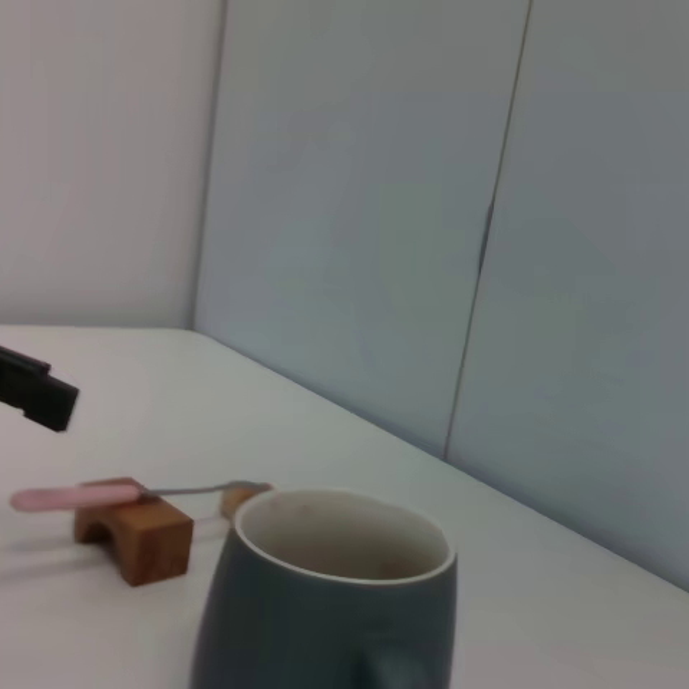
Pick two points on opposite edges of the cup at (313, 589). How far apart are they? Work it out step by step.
True span: about 8.3 cm
Endpoints: (211, 589), (455, 589)
Span in the image = 455 - 211 = 244 px
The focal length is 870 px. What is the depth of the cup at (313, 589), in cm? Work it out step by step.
Distance from the camera = focal length * true span / span in the image = 870 * 8.3 / 244 = 29.6 cm
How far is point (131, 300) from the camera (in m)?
0.918
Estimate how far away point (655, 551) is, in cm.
56.1
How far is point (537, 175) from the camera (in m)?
0.622
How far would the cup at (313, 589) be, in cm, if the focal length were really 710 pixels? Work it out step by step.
Distance from the camera = focal length * true span / span in the image = 710 * 8.3 / 244 = 24.2 cm
